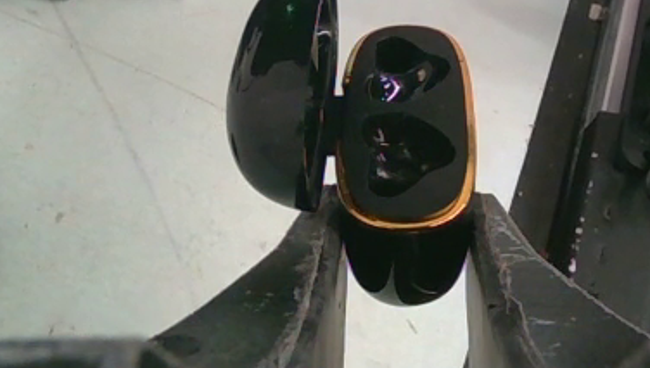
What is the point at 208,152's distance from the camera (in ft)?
1.063

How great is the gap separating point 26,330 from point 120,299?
31 mm

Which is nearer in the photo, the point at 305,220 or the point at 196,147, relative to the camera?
the point at 305,220

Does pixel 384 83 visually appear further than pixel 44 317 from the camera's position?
No

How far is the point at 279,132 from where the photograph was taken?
0.112 meters

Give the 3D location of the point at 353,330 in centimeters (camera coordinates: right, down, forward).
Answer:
(1.2, 5.7, 30.0)

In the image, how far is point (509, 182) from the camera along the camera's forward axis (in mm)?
349

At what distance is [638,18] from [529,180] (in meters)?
0.143

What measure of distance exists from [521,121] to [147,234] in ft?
0.617

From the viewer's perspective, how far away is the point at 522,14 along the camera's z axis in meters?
0.409

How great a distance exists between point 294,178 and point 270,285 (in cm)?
2.0

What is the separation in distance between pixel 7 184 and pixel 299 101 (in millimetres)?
220

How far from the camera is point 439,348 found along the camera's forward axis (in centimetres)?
30.4

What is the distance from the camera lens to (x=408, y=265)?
12.0 cm

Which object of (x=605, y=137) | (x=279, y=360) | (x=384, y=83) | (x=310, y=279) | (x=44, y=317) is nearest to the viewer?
(x=279, y=360)

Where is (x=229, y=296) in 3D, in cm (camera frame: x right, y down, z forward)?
(-1.2, 1.4, 9.8)

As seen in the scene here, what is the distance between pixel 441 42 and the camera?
13.3 cm

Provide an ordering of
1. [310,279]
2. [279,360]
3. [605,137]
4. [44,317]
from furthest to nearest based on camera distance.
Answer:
[605,137] > [44,317] > [310,279] > [279,360]

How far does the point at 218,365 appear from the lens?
7.3cm

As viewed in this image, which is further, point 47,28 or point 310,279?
point 47,28

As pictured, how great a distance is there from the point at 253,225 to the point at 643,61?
237 mm

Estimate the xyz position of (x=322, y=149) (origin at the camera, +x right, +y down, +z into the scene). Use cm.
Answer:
(0.0, -0.6, 12.0)

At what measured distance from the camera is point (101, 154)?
0.313 metres
